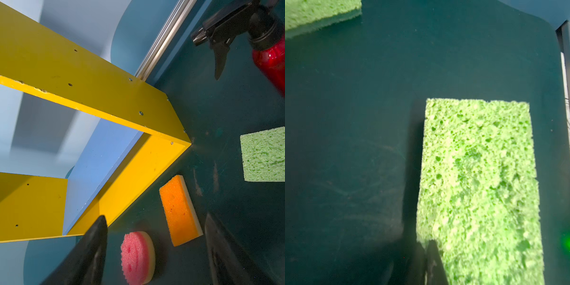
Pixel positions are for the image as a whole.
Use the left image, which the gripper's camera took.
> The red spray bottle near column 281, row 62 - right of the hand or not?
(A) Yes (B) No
(A)
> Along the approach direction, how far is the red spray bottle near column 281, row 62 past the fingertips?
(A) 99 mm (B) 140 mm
(B)
